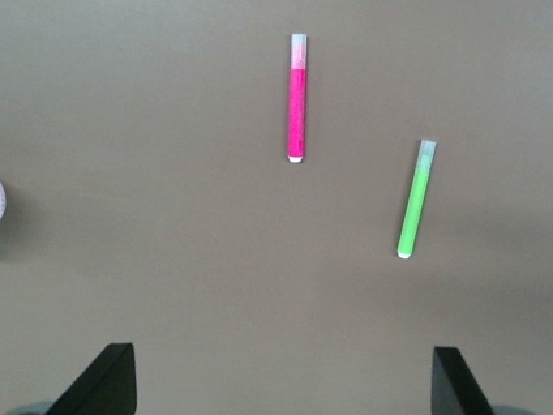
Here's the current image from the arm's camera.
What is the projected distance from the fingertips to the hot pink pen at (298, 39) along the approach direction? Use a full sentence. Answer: The along-axis distance from the fingertips to the hot pink pen at (298, 39) works out to 37.2 cm.
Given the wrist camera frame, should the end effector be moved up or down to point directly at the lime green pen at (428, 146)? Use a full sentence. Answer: For the jaws to point directly at the lime green pen at (428, 146), the camera frame direction is up.
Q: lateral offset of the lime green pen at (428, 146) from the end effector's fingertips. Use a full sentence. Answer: The arm's lateral step to align the jaws with the lime green pen at (428, 146) is 12.6 cm right.
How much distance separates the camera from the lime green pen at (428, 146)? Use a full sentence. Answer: The estimated depth of the lime green pen at (428, 146) from the camera is 53.4 cm.
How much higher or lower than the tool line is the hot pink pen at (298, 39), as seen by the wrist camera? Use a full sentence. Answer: In the end effector's frame, the hot pink pen at (298, 39)'s up/down displacement from the approach line is 15.6 cm up.
